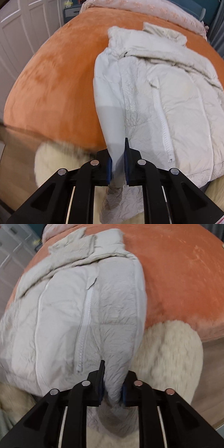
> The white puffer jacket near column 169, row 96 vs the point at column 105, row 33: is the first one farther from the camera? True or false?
false
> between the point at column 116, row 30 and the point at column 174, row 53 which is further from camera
the point at column 116, row 30
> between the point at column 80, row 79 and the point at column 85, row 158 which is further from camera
the point at column 80, row 79
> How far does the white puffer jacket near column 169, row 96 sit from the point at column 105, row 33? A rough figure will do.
0.41m
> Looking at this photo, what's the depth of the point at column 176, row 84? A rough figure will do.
0.21m
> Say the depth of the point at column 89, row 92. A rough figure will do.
0.25m
